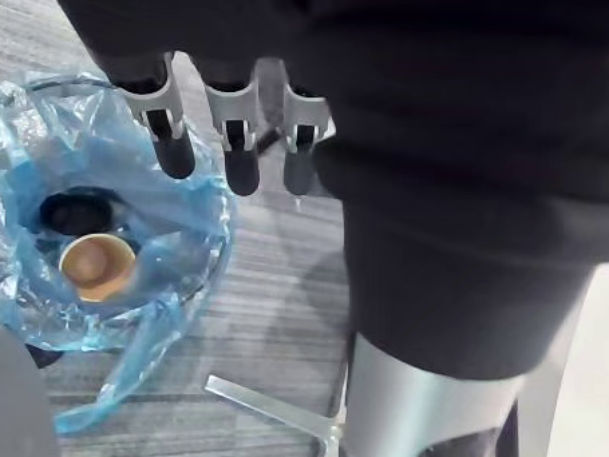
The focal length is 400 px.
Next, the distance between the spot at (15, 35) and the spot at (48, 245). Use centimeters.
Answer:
Around 30.2 cm, point to point.
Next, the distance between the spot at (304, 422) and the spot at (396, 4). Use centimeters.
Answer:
Around 67.2 cm, point to point.
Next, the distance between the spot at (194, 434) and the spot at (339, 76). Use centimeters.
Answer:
Around 63.2 cm, point to point.
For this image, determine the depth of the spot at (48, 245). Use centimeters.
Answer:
About 48.7 cm from the camera.
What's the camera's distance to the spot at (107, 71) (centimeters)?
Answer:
Depth: 10.3 cm.
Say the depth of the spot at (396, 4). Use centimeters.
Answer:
Approximately 4.8 cm.
